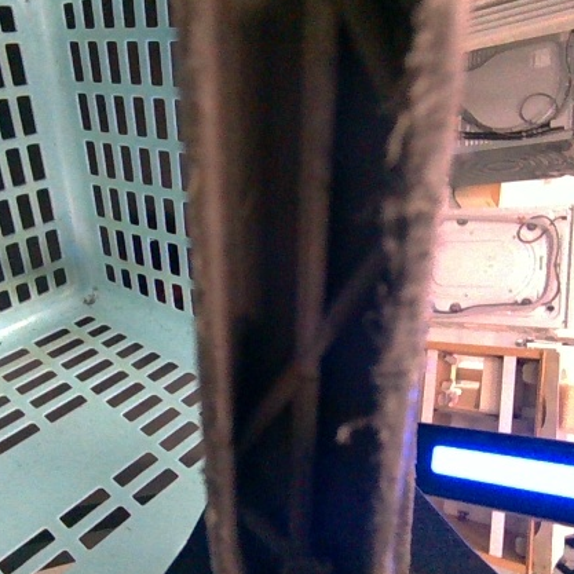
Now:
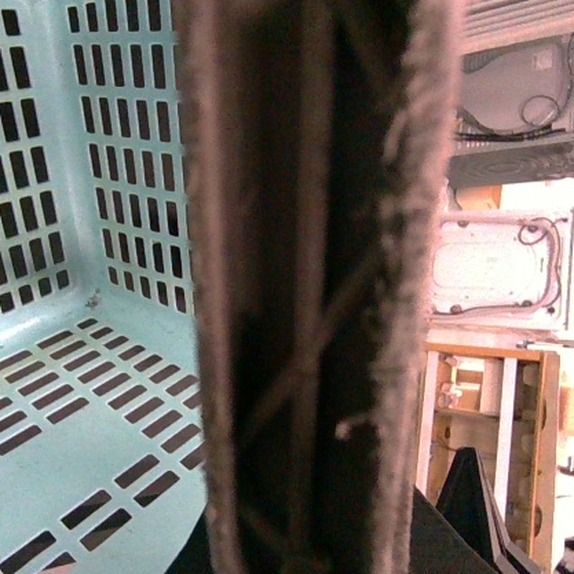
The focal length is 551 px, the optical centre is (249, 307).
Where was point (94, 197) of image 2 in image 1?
[91, 195]
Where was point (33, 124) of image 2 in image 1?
[29, 121]
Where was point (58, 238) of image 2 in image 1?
[55, 236]
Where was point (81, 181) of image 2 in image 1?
[78, 178]
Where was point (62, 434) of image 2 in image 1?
[60, 432]
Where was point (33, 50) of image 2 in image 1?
[29, 47]
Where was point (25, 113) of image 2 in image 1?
[21, 110]
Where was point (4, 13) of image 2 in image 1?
[0, 9]
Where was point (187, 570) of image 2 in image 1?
on the gripper
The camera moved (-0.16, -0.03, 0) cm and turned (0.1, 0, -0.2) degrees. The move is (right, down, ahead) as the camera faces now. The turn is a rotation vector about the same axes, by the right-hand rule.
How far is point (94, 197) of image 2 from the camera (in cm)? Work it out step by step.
Same point in image 1: (91, 195)
Lens distortion: small
Corrected for the turn = (91, 195) rotated by (-0.1, 0, 0.2) degrees = (91, 195)
Shift in x = 91 − 94 = -3 px, too small to triangulate
Depth ≈ 16.4 cm
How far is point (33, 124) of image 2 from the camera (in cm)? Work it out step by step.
Same point in image 1: (29, 121)
Lens distortion: small
Corrected for the turn = (29, 121) rotated by (-0.1, 0, 0.2) degrees = (30, 121)
Shift in x = 30 − 33 = -3 px, too small to triangulate
Depth ≈ 15.0 cm
